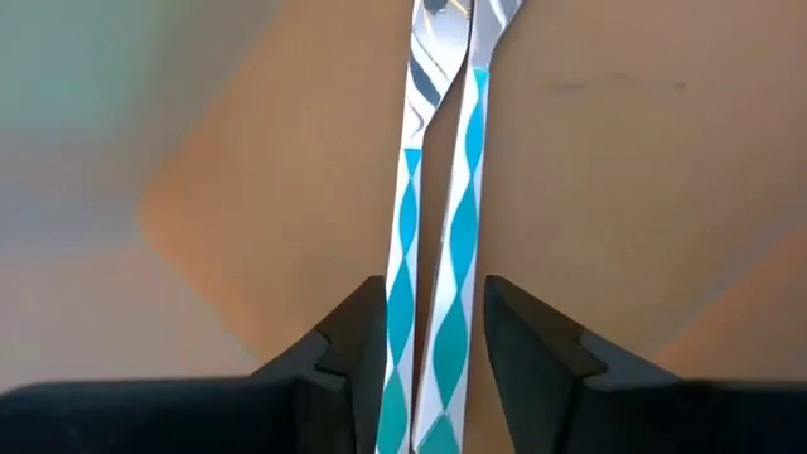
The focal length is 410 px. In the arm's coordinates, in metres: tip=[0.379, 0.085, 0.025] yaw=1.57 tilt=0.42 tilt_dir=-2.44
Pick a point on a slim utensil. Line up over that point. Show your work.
Slim utensil: at (444, 376)
Where the gripper would land: (456, 282)
Offset right in the picture ≈ -0.003 m
Offset up in the picture ≈ -0.030 m
Picture right, in the arm's axes = (cos(yaw), sin(yaw)) = (cos(1.57), sin(1.57)) = (0.001, 1.000)
Picture up, in the arm's axes = (-sin(yaw), cos(yaw)) = (-1.000, 0.001)
Move = offset right × picture right + offset up × picture up = -0.003 × (0.001, 1.000) + (-0.030) × (-1.000, 0.001) = (0.030, -0.003) m
Goal = tip + move = (0.379, 0.085) + (0.030, -0.003) = (0.409, 0.082) m
Distance to move = √(0.030² + (-0.003)²) = 0.030 m
Lined up before the move (within 0.02 m)? 0.030 ≥ 0.02, so no
